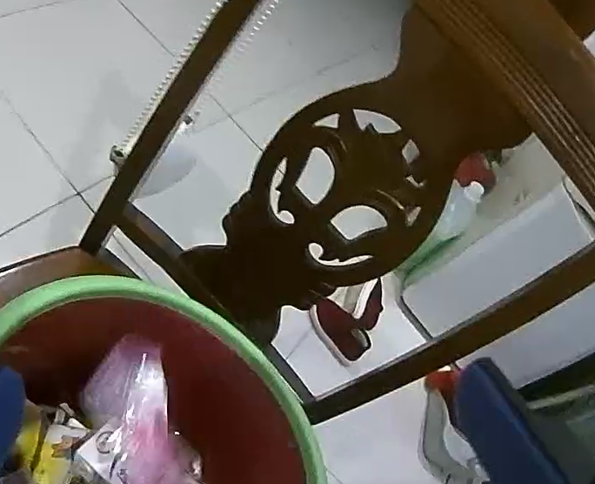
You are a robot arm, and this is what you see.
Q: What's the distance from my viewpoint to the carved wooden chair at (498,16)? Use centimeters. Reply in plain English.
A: Seen from the camera, the carved wooden chair at (498,16) lies at a depth of 36.7 centimetres.
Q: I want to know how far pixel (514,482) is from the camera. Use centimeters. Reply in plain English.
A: In this image, the depth of pixel (514,482) is roughly 9.0 centimetres.
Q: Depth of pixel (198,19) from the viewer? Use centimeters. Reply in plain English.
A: The range from the camera to pixel (198,19) is 172.7 centimetres.
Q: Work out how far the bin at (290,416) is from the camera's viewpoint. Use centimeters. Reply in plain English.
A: In camera coordinates, the bin at (290,416) has a depth of 36.3 centimetres.
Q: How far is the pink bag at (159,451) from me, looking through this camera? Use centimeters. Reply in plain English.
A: Measured from the camera, the pink bag at (159,451) is 37.7 centimetres away.
